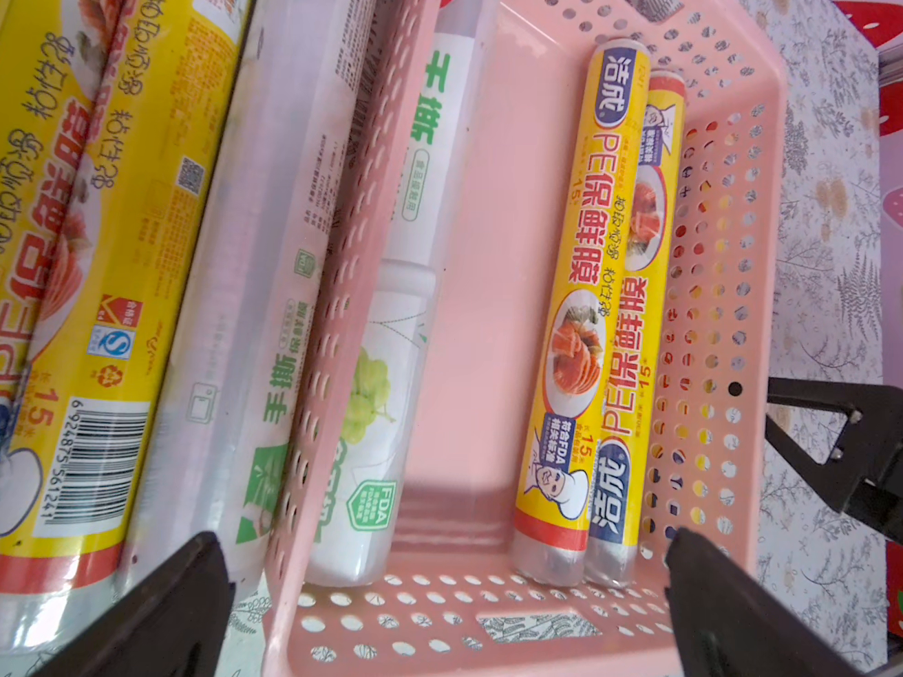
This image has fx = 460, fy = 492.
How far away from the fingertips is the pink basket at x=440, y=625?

around 0.116 m

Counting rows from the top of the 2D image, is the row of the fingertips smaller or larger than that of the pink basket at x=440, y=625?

smaller

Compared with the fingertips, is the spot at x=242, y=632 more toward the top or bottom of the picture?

bottom

